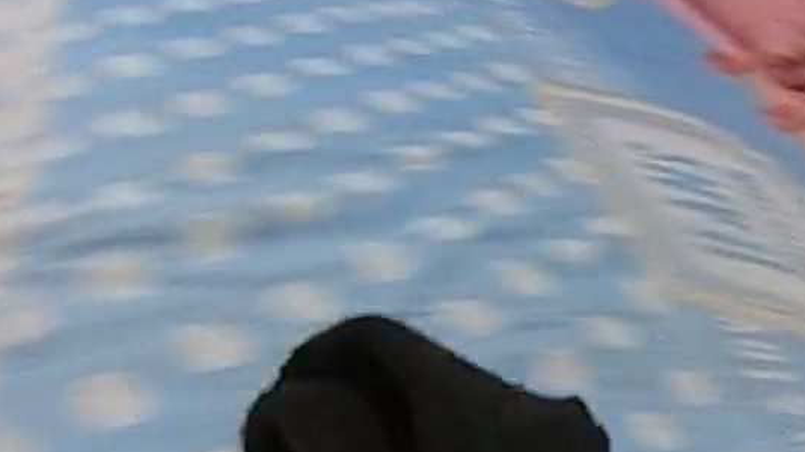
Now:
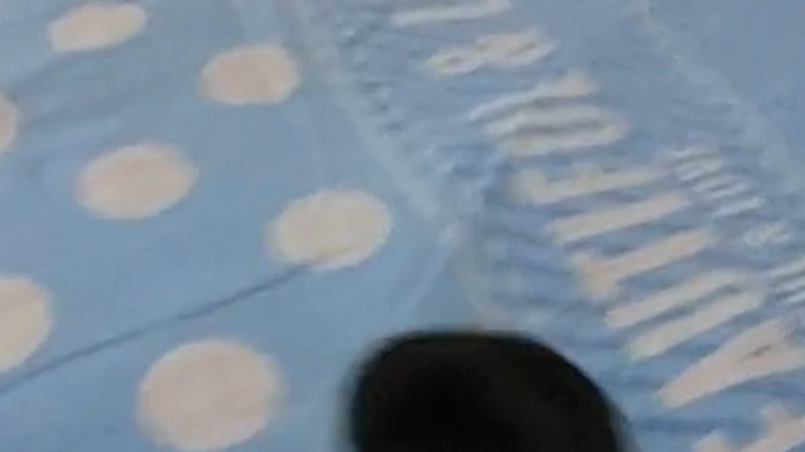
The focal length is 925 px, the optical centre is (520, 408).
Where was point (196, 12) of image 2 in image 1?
[656, 340]
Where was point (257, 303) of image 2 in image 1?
out of view
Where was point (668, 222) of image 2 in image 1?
out of view
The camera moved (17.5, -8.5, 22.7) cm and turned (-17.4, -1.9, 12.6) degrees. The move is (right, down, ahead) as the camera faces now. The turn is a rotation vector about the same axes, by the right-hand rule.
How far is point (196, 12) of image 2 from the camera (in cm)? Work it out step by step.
Match in image 1: (656, 340)
Lens distortion: too large to triangulate
Depth by eye ~ 27.1 cm
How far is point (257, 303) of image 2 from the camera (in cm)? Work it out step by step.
Match in image 1: out of view, so can't triangulate
Depth by eye ~ 21.5 cm
